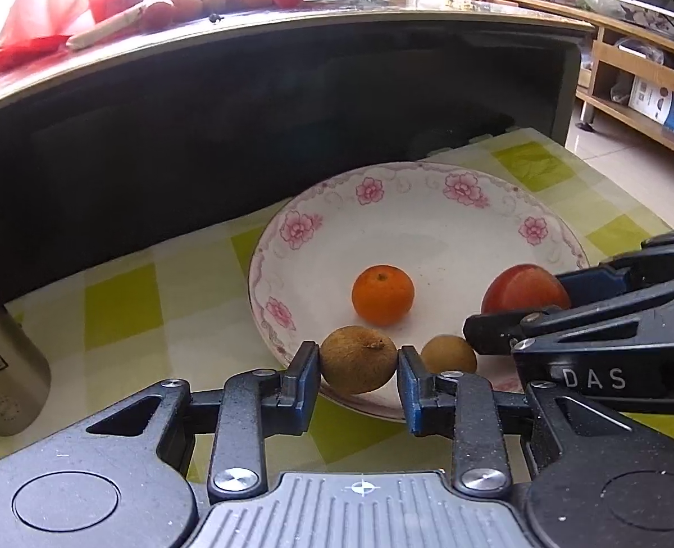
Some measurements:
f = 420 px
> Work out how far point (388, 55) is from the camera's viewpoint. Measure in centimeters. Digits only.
26.1
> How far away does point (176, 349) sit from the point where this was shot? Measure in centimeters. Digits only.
22.0
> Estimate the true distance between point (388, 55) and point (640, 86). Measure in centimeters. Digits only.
118.5
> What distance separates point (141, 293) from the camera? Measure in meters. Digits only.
0.250
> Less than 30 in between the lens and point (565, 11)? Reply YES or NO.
NO.
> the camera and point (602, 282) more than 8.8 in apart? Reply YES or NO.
NO.
